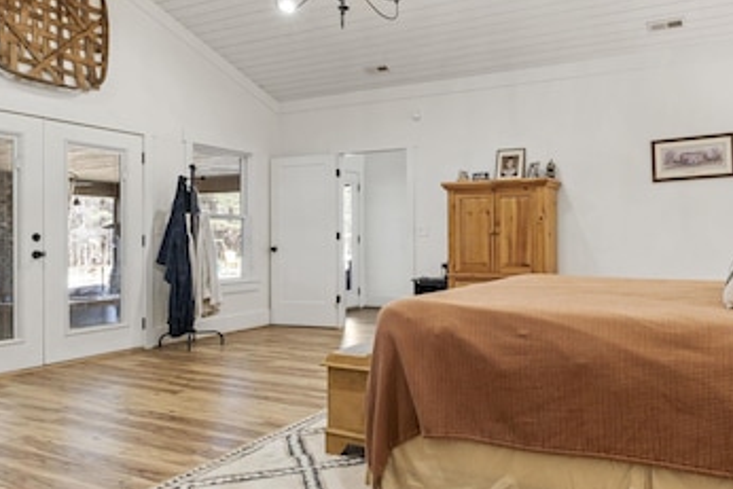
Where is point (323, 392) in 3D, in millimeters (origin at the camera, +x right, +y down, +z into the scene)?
(-262, 945, 3983)

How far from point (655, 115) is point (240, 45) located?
4000 mm

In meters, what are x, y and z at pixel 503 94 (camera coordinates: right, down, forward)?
(1.35, -1.47, 5.95)

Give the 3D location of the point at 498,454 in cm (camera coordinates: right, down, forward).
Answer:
(44, 69, 200)

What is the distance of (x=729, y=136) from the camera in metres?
4.88

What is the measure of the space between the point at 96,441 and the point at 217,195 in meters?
4.07

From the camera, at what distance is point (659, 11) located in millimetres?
4704

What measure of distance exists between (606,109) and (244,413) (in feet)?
13.3

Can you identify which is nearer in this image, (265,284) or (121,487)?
(121,487)

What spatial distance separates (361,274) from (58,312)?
4419 millimetres

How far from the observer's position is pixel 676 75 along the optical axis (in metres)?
5.09

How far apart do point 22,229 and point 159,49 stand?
2068 millimetres

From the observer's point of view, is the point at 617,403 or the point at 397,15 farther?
the point at 397,15

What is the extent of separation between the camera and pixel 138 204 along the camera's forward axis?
572cm

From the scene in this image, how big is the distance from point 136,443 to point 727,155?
15.7ft

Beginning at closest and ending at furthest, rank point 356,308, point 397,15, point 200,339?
point 397,15 → point 200,339 → point 356,308

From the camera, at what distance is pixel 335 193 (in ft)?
22.8

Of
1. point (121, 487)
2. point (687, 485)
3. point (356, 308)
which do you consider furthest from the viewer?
point (356, 308)

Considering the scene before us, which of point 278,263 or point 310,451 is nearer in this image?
point 310,451

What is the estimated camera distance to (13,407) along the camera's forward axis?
385 cm

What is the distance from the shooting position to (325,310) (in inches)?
272

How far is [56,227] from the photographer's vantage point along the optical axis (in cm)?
515

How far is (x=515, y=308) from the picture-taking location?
78.3 inches
